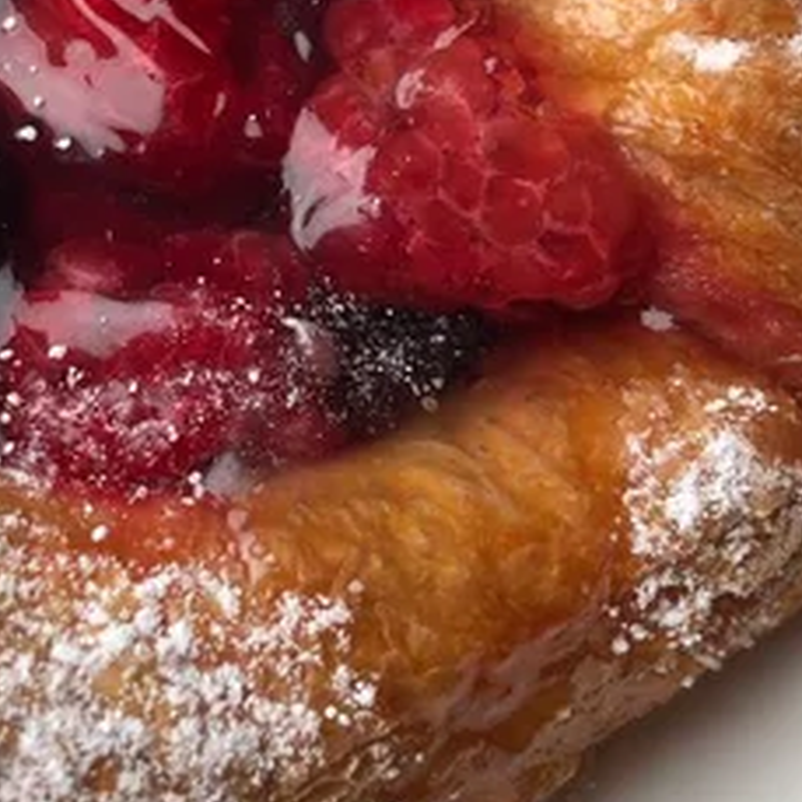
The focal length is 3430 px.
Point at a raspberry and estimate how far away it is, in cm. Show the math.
Position in the image: (453, 162)
Endpoints: (327, 43), (607, 299)
Span in pixels = √((607 − 327)² + (299 − 43)²) = 379 px
True span ≈ 2.3 cm
Distance = focal length × true span / span in pixels = 3430 × 2.3 / 379 = 20.8 cm
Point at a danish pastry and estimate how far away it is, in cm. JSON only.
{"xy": [173, 229], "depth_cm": 20.8}
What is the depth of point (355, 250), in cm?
20.6
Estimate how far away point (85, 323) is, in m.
0.203
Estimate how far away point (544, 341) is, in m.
0.208
